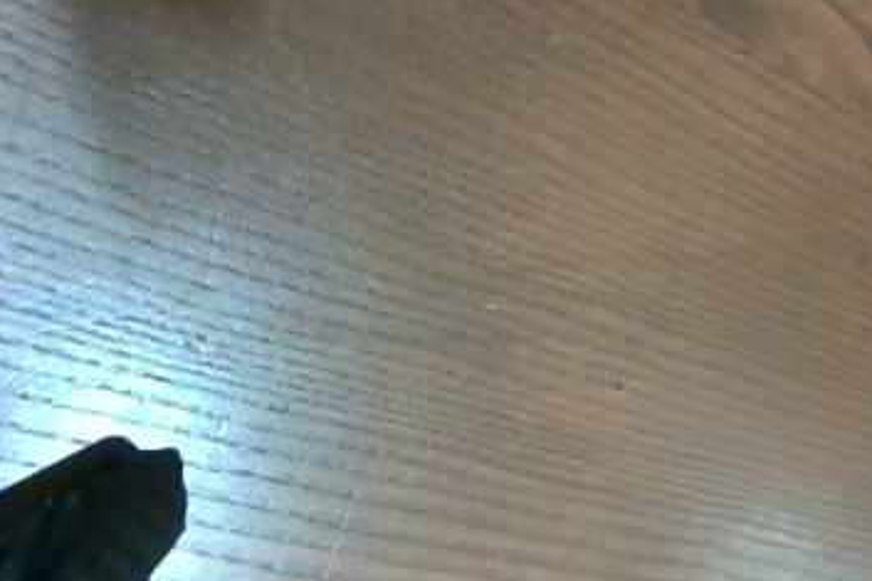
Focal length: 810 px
finger alignment to the pale brown board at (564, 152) (centimetres):
0.4 to the right / 0.2 up
the pale brown board distance along gripper axis (centimetres):
10.1
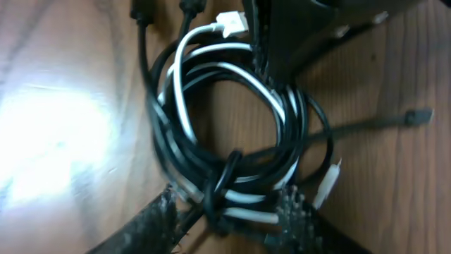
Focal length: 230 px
finger alignment to the small white plug at (232, 20) (centimetres):
0.6 to the right / 7.2 up
the small white plug at (232, 20) distance along gripper axis (centimetres):
9.0
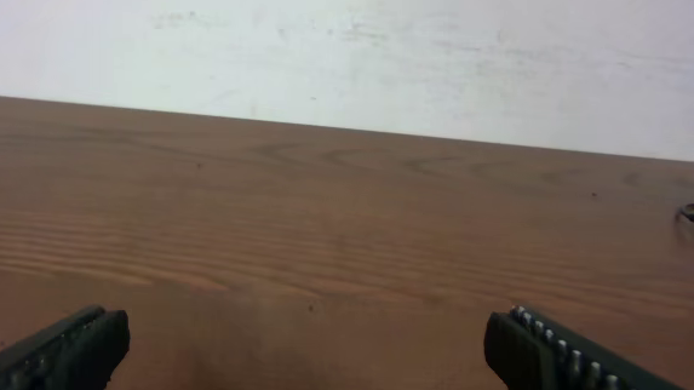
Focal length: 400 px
the pale brown board at (308, 253) distance along gripper axis (centimetres):
23.0
